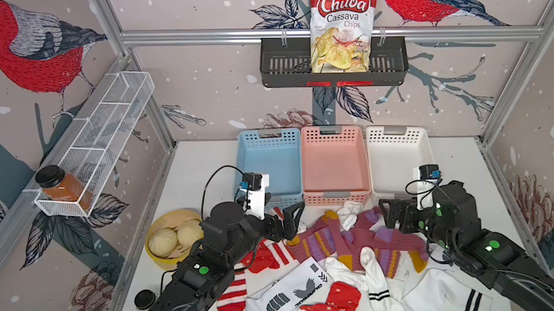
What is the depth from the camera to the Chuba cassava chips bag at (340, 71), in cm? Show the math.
Real size ≈ 15.6 cm
Edge pixels: (311, 71), (369, 71)
Size in pixels = 369 − 311 = 58 px
Focal length ≈ 330 px
Depth = focal length × real size / size in pixels = 330 × 15.6 / 58 = 88.8 cm
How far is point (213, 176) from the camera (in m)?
0.537
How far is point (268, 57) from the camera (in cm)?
96.0
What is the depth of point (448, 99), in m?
1.171
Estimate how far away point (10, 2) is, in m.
0.634
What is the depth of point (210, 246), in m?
0.570
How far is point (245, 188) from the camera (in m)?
0.630
